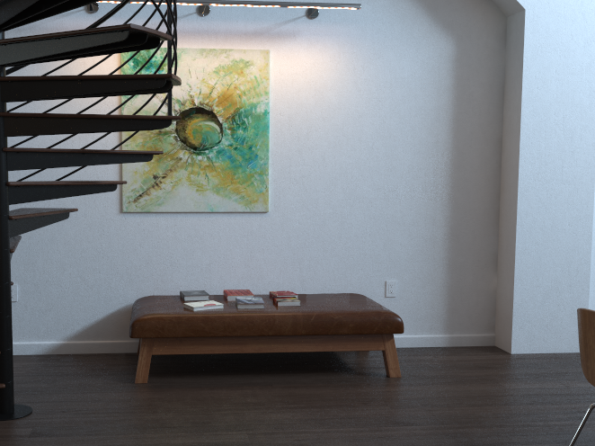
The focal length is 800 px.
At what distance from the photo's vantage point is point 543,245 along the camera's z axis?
613cm

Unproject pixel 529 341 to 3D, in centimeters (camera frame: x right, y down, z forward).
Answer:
(176, 90, 616)

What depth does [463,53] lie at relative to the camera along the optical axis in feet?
20.5

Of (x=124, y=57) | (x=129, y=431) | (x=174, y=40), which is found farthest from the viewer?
(x=124, y=57)

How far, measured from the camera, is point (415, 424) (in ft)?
14.3

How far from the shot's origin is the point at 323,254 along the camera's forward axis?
6140 mm

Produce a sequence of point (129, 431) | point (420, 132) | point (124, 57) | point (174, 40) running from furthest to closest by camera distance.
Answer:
point (420, 132), point (124, 57), point (174, 40), point (129, 431)

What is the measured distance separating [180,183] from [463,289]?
236 cm

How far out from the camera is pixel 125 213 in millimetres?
5850

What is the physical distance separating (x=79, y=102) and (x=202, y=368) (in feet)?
6.96

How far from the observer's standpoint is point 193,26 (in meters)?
5.86

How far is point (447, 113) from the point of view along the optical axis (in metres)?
6.24

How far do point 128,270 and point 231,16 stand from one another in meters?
2.02

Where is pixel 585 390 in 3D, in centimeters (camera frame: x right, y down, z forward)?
(181, 106, 514)

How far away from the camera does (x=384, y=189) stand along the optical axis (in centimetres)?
619

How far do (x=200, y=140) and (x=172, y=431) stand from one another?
8.10 feet

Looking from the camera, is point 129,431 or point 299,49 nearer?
point 129,431

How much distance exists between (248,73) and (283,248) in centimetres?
133

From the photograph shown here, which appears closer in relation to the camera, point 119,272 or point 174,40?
point 174,40

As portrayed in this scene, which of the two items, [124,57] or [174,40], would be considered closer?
[174,40]

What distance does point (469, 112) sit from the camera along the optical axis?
6274 mm

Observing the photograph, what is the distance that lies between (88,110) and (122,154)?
1.22m

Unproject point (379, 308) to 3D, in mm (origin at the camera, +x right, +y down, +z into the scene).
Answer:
(553, 581, 5421)
